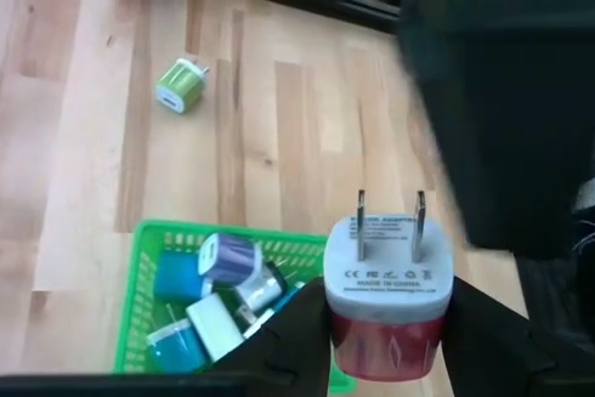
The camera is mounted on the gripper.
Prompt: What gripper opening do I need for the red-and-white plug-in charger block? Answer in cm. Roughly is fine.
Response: 3

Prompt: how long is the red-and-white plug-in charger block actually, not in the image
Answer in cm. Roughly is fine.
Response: 4

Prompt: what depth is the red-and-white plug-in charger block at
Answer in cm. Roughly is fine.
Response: 8

